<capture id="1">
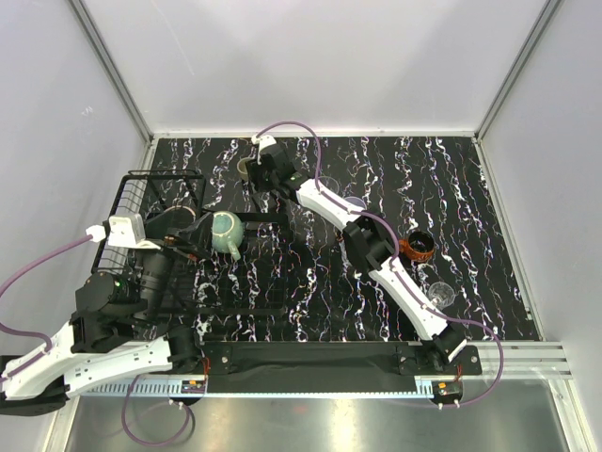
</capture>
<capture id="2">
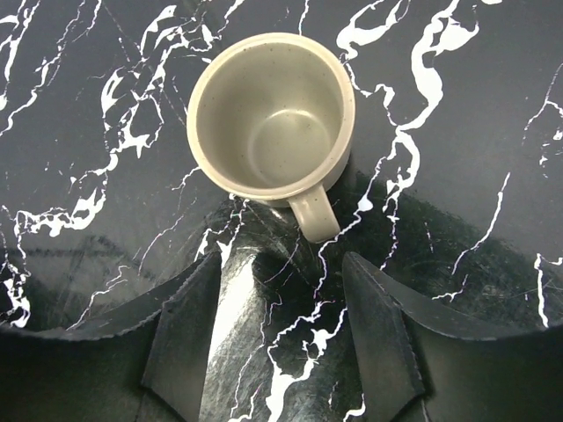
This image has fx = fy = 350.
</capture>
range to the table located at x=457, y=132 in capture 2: 16.7 cm
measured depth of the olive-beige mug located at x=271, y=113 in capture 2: 17.4 cm
